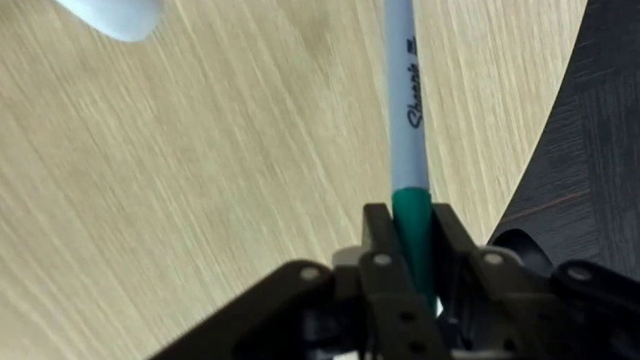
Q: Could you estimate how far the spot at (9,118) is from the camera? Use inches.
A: 9.5
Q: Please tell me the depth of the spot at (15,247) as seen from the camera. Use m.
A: 0.262
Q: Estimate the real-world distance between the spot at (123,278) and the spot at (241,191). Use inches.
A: 3.2
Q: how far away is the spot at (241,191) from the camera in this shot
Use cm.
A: 27.2
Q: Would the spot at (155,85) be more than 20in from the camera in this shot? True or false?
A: false
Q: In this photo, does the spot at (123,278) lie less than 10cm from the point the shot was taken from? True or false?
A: false
